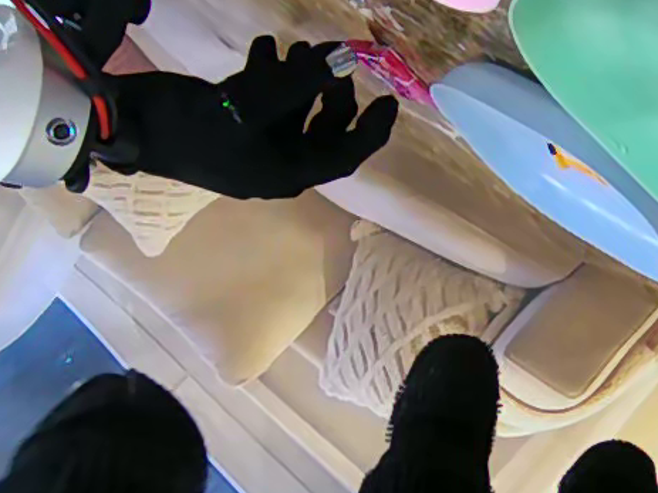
Find the depth of the spot at pixel (610, 147). In millimeters, please. Tell me briefly.
Depth: 240 millimetres.
Along the viewing direction, how far away is the spot at pixel (128, 264) in millimeters? Tell me briefly.
Close to 935 millimetres.
Say the depth of the spot at pixel (543, 448). In millimeters, please. Answer in a sentence.
It's about 629 millimetres away.
Which is nearer in depth, the spot at pixel (445, 311) or the spot at pixel (208, 148)? Answer in a sentence.
That would be the spot at pixel (208, 148).
How far is the spot at pixel (165, 240) located from the spot at pixel (445, 311) in millimeters? Tell me briefly.
Close to 370 millimetres.
Tell me the distance from the camera to the spot at pixel (415, 49). In millimeters, please. Tell me briefly.
400 millimetres from the camera.
How much distance separates the camera from the spot at pixel (165, 240) in millimeters? Tell me briefly.
933 millimetres from the camera.
